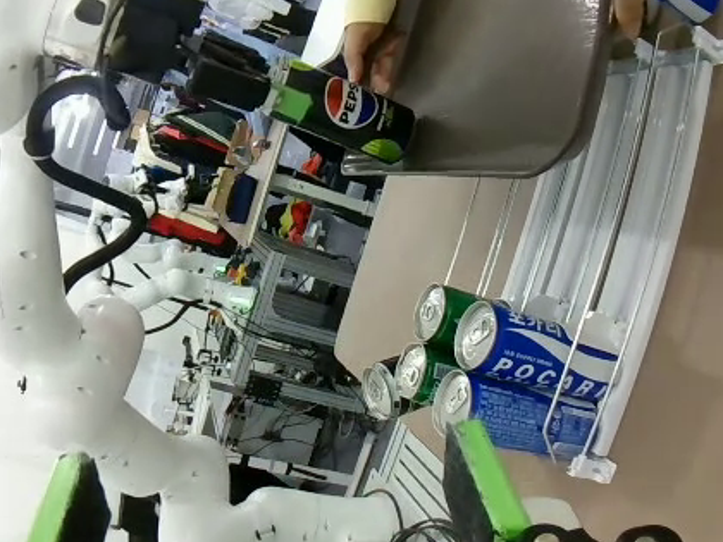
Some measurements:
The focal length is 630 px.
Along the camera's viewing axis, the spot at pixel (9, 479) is 363 centimeters out.
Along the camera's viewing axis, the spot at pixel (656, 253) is 58 centimeters out.
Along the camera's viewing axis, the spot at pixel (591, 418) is 56 centimeters out.
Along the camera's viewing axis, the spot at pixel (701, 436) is 47 centimeters out.
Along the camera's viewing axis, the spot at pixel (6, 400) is 382 centimeters out.
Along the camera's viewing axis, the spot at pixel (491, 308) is 53 centimeters out.
